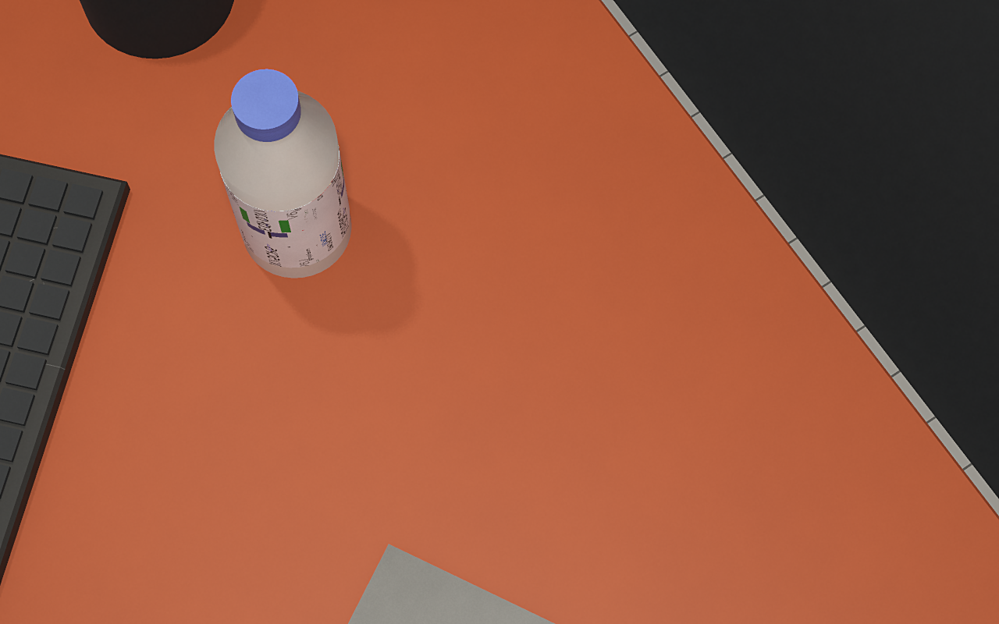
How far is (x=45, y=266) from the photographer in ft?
2.905

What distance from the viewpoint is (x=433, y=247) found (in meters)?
0.910

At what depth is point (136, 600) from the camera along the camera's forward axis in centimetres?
84.5

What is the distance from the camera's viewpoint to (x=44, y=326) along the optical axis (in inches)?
34.42

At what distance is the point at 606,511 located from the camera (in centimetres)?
86.3

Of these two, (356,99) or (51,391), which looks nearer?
(51,391)

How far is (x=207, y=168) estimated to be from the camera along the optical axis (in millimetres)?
924

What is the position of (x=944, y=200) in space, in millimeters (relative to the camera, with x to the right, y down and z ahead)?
(331, -83, 1288)

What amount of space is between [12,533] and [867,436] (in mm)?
428

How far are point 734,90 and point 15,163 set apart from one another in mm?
776

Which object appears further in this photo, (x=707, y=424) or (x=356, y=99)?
(x=356, y=99)

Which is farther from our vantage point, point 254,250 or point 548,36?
point 548,36

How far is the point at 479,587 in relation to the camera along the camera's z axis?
2.773 feet

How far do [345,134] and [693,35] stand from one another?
0.673 m

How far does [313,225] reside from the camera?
0.847 metres

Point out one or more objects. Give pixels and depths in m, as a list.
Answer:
- bottle (283, 175): 0.798 m

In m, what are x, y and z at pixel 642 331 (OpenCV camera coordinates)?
(0.074, 0.010, 0.896)

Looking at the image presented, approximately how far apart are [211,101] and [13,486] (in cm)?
23.3
